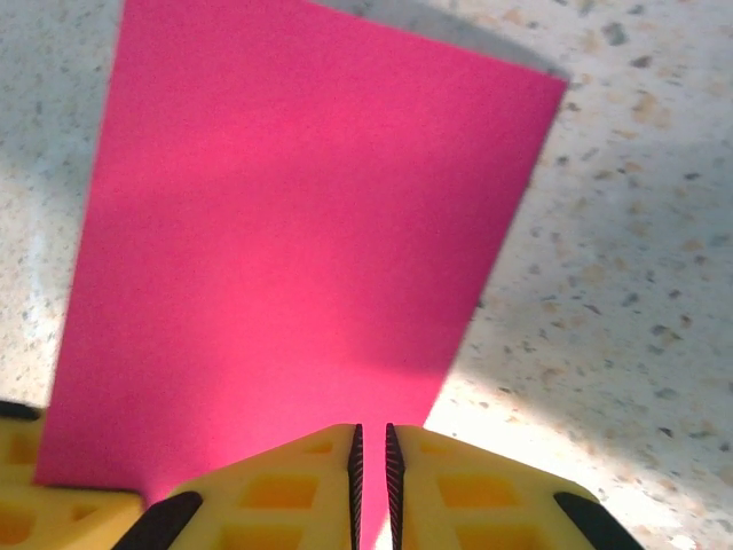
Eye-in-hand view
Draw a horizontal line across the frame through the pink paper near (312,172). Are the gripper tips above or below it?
The gripper tips appear below the pink paper near (312,172) in the frame.
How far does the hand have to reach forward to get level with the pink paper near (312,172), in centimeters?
Something like 3.4 centimeters.
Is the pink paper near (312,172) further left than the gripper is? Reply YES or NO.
YES.
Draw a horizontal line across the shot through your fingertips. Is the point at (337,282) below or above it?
The point at (337,282) appears above the fingertips in the shot.
